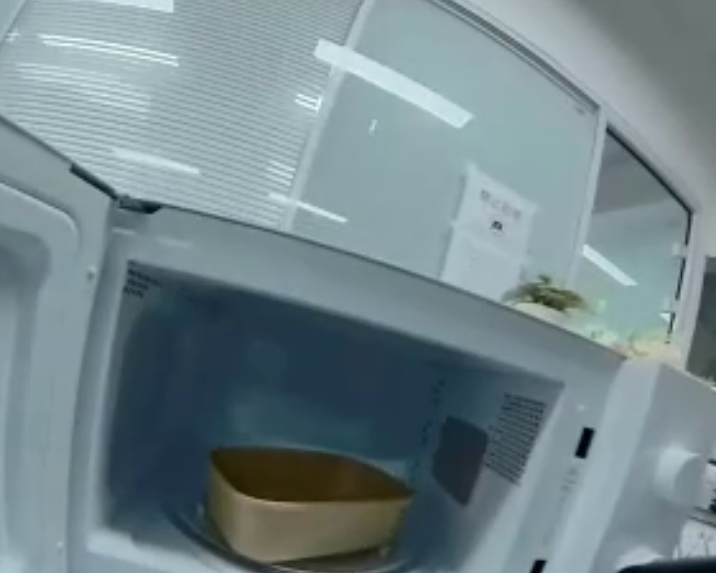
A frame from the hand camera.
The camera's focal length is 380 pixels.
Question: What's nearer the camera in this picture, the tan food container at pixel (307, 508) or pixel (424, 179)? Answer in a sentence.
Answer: Of the two, the tan food container at pixel (307, 508) and pixel (424, 179), the one nearest the camera is the tan food container at pixel (307, 508).

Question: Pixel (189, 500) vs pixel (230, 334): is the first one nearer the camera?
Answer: yes

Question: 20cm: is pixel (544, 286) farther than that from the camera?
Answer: yes

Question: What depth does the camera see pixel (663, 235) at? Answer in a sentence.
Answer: Judging by eye, pixel (663, 235) is 189.8cm from the camera.

